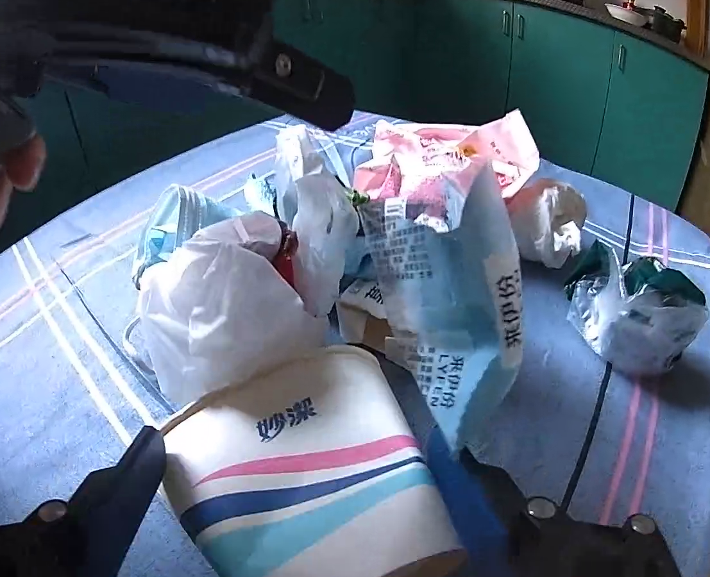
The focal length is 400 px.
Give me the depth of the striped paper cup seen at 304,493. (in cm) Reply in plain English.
Seen from the camera, the striped paper cup seen at 304,493 lies at a depth of 8.2 centimeters.

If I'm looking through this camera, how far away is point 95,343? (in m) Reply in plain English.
Relative to the camera, point 95,343 sits at a depth of 0.176 meters.

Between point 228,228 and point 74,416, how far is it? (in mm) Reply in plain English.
distance from point 74,416 to point 228,228 is roughly 116 millimeters

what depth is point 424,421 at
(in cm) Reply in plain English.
Point 424,421 sits 15.0 centimeters from the camera.

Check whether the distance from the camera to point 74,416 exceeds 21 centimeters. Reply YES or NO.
NO

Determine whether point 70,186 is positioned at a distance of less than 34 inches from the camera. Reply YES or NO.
YES

